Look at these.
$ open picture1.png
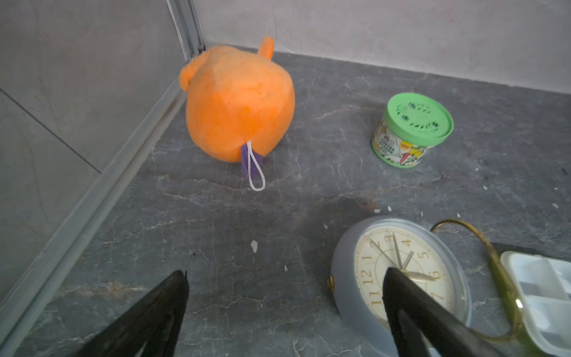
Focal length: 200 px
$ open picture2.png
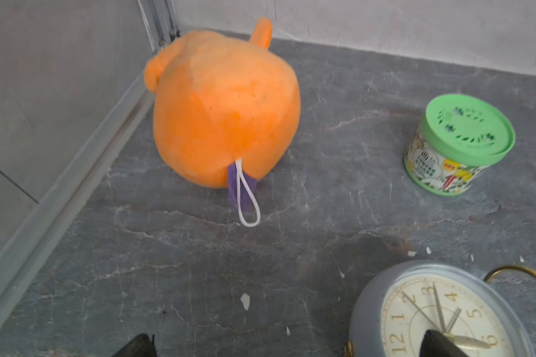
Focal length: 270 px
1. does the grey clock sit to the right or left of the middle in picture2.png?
Right.
